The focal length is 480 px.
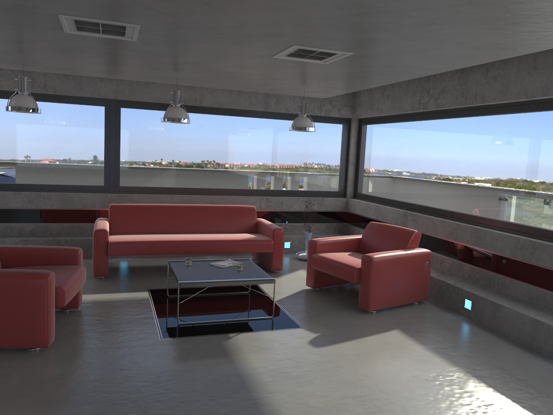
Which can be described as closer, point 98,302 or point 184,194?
point 98,302

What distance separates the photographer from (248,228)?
7.54 meters

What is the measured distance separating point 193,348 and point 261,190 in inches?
183

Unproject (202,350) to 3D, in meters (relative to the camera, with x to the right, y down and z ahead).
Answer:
(-0.65, 1.25, 4.19)

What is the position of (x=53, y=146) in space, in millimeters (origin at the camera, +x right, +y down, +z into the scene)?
(-3467, -943, 7435)

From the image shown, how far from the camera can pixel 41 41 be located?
14.2 ft

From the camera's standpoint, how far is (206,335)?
4.54 metres

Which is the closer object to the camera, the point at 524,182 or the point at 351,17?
the point at 351,17

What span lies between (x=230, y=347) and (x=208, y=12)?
2.78 meters

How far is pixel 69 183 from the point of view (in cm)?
758

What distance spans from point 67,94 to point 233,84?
272cm

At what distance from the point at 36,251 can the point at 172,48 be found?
243cm

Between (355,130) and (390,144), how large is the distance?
108 centimetres

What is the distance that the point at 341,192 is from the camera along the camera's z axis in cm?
909

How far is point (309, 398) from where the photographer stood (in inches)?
136

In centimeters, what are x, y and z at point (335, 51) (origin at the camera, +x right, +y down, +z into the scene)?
(50, -134, 411)

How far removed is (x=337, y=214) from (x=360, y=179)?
77 centimetres

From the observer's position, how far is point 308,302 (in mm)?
5709

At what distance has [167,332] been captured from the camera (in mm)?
4559

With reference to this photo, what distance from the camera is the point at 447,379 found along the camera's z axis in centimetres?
387

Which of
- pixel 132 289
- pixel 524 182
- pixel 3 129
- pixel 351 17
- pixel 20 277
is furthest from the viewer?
pixel 3 129

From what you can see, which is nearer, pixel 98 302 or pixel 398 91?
pixel 98 302

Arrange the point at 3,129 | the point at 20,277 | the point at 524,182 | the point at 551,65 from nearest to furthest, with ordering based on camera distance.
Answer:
the point at 20,277
the point at 551,65
the point at 524,182
the point at 3,129
